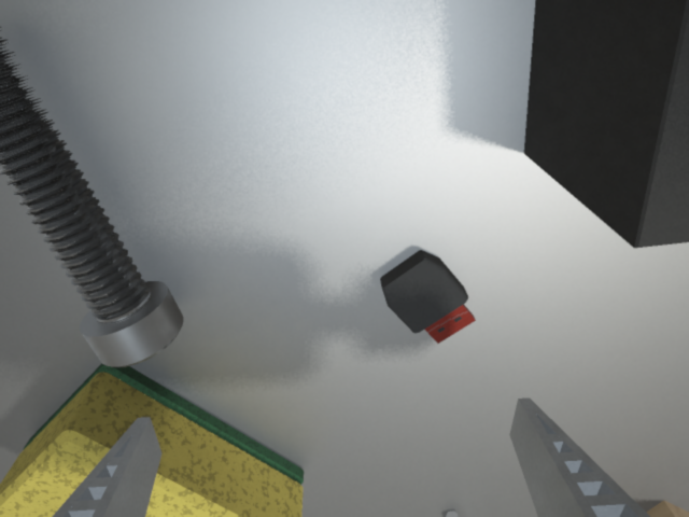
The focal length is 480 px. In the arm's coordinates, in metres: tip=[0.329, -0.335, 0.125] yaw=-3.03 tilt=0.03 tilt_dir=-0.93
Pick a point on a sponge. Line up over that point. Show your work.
Sponge: pixel (190, 463)
Going straight down, the gripper lands at: (334, 333)
Error right in the picture ≈ -0.047 m
Error up in the picture ≈ -0.031 m
Picture right, in the arm's axes = (cos(yaw), sin(yaw)) = (cos(-3.03), sin(-3.03)) = (-0.994, -0.111)
Picture up, in the arm's axes = (-sin(yaw), cos(yaw)) = (0.111, -0.994)
Move = error right * picture right + error up * picture up = -0.047 * (-0.994, -0.111) + (-0.031) * (0.111, -0.994) = (0.043, 0.036) m
Goal = tip + move = (0.329, -0.335) + (0.043, 0.036) = (0.372, -0.299) m
Length of the move = sqrt(0.043^2 + 0.036^2) = 0.056 m
Already lined up (within 0.02 m)? 0.056 >= 0.02, so no
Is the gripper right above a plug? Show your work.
Plug: pixel (426, 296)
Going straight down, the gripper lands at: (334, 333)
Error right in the picture ≈ 0.027 m
Error up in the picture ≈ 0.019 m
Picture right, in the arm's axes = (cos(yaw), sin(yaw)) = (cos(-3.03), sin(-3.03)) = (-0.994, -0.111)
Picture up, in the arm's axes = (-sin(yaw), cos(yaw)) = (0.111, -0.994)
Move = error right * picture right + error up * picture up = 0.027 * (-0.994, -0.111) + 0.019 * (0.111, -0.994) = (-0.025, -0.022) m
Goal = tip + move = (0.329, -0.335) + (-0.025, -0.022) = (0.304, -0.357) m
Length of the move = sqrt((-0.025)^2 + (-0.022)^2) = 0.033 m
Lined up (within 0.02 m)? 0.033 >= 0.02, so no
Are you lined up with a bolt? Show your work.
Bolt: pixel (81, 234)
Going straight down, the gripper lands at: (334, 333)
Error right in the picture ≈ -0.061 m
Error up in the picture ≈ 0.047 m
Picture right, in the arm's axes = (cos(yaw), sin(yaw)) = (cos(-3.03), sin(-3.03)) = (-0.994, -0.111)
Picture up, in the arm's axes = (-sin(yaw), cos(yaw)) = (0.111, -0.994)
Move = error right * picture right + error up * picture up = -0.061 * (-0.994, -0.111) + 0.047 * (0.111, -0.994) = (0.066, -0.040) m
Goal = tip + move = (0.329, -0.335) + (0.066, -0.040) = (0.395, -0.375) m
Length of the move = sqrt(0.066^2 + (-0.040)^2) = 0.077 m
Lined up (within 0.02 m)? 0.077 >= 0.02, so no
